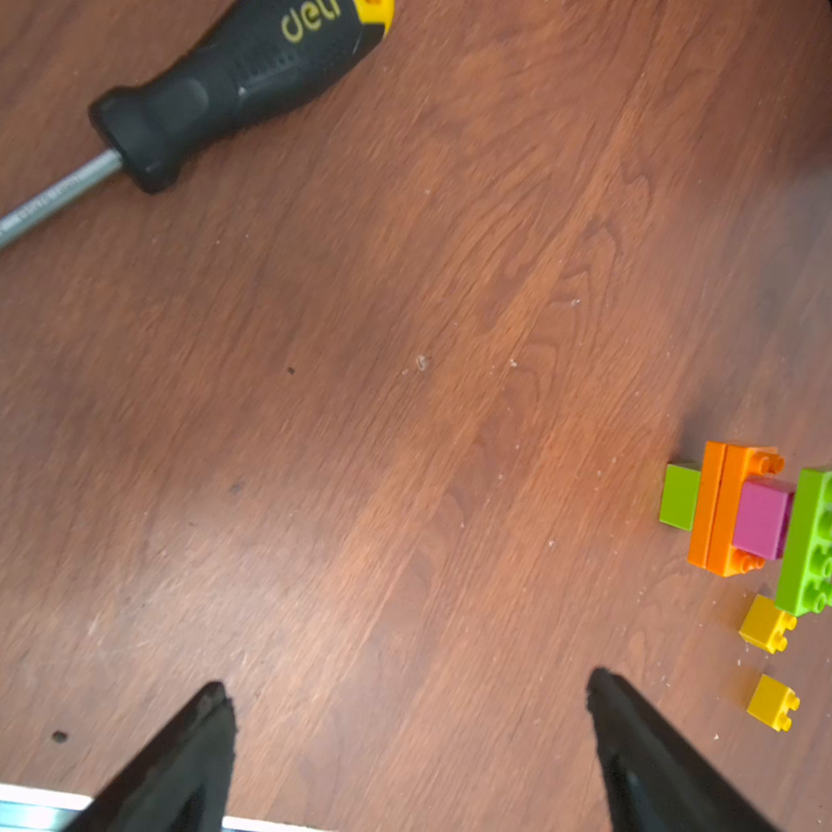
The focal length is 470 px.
<question>In the direction the fingers point, how far is the long green brick @ <804, 593> ahead of the jaws (centimetres)? No need to be exact.</question>
<answer>10</answer>
<question>Lateral shift needed to align the end effector with the pink brick @ <767, 495> (centimetres)? No need to be exact. Use signs: + is right.</question>
<answer>17</answer>
<question>Estimate how much forward motion is left before the fingertips draw level with the pink brick @ <767, 495>. Give it in centimetres. No need to be exact.</question>
<answer>13</answer>
<question>How far does the long green brick @ <804, 593> sit to either side of the jaws (centimetres)? No need to be exact. Use signs: + is right.</question>
<answer>19</answer>
